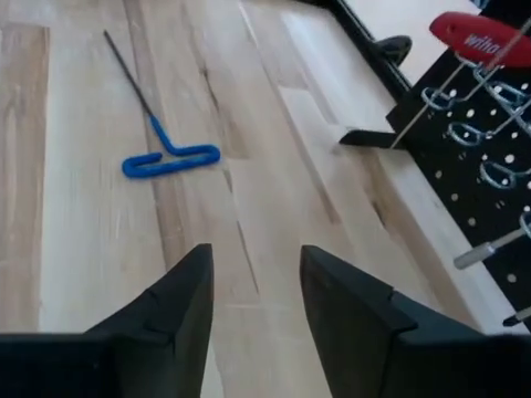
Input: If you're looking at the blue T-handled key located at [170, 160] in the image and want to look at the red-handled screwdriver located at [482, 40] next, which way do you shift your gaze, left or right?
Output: right
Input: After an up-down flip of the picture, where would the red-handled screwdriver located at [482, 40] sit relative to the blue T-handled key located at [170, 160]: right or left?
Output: right
